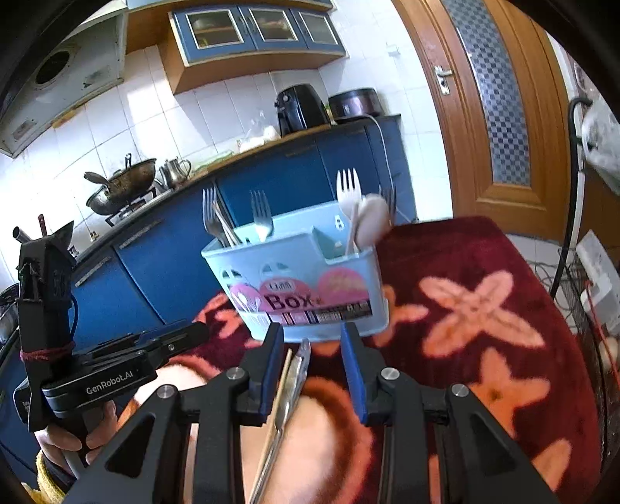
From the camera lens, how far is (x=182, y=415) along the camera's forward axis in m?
0.065

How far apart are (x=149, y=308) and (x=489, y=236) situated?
2.918ft

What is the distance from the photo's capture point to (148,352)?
0.121 meters

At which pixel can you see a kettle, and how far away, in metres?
(174,171), 0.899 metres

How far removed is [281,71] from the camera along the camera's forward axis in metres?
1.182

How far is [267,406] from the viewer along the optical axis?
0.242ft

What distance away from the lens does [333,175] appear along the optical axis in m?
1.006

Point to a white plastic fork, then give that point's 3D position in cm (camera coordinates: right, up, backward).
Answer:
(348, 186), at (4.0, 8.8, -24.1)

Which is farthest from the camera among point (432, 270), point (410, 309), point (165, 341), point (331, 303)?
point (432, 270)

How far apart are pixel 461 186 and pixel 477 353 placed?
55.21 inches

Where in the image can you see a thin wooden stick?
(278, 395)

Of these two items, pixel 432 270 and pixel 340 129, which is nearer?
pixel 432 270

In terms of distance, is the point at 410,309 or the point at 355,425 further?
the point at 410,309

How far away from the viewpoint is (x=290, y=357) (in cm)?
26.4

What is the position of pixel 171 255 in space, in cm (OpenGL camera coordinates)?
(-43.0, 4.3, -64.5)

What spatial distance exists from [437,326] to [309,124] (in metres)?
1.149

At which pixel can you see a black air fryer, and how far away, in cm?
(300, 107), 100.0 cm

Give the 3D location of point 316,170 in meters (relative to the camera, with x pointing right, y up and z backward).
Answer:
(0.024, 0.414, -0.941)

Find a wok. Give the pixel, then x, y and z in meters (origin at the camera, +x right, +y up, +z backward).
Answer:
[120,184], at (-0.639, 0.284, -0.572)

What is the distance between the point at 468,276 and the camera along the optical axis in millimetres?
275

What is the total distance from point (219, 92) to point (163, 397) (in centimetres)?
148.0

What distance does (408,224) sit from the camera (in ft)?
1.478
